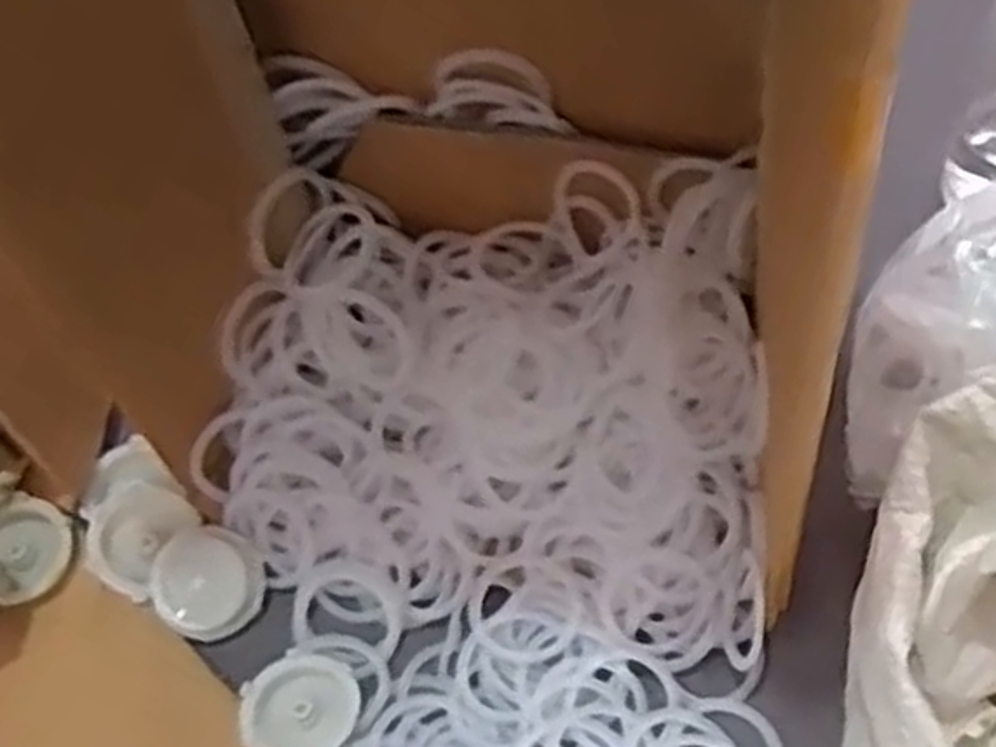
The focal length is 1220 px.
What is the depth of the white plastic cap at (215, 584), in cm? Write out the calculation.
Edge pixels: (148, 584), (267, 584)
Actual size ≈ 6.2 cm
Size in pixels = 267 - 148 = 119 px
Depth = focal length × actual size / size in pixels = 1220 × 6.2 / 119 = 63.6 cm
